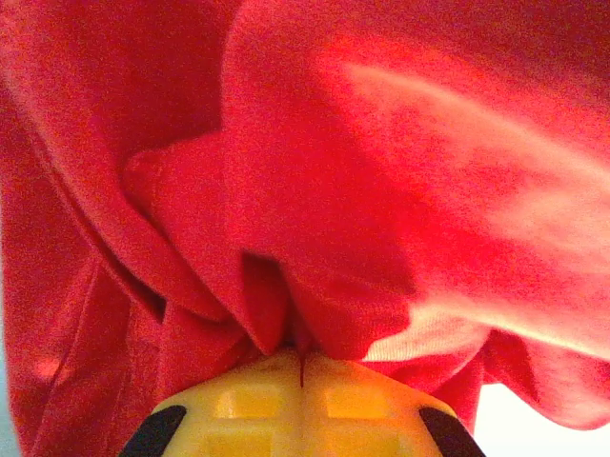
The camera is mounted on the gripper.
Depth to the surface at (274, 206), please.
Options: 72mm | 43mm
72mm
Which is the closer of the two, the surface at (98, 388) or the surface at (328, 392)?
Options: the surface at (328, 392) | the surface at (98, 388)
the surface at (328, 392)
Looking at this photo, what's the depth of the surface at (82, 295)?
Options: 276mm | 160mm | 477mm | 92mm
92mm
